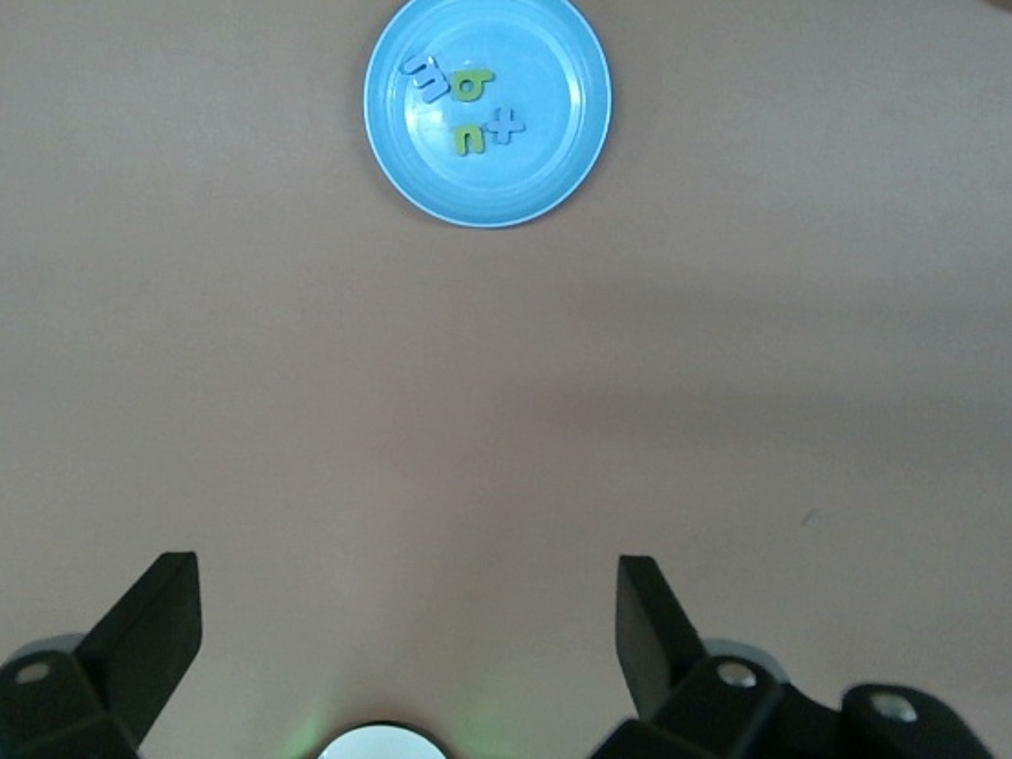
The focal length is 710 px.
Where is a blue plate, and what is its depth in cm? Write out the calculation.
Pixel: (542, 53)
Edges: (363, 99), (612, 99)
Span in pixels = 612 − 363 = 249 px
Physical span ≈ 20.1 cm
Distance = focal length × physical span / span in pixels = 710 × 20.1 / 249 = 57.3 cm
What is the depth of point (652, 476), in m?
0.65
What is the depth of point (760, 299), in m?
0.62
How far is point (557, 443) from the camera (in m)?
0.65
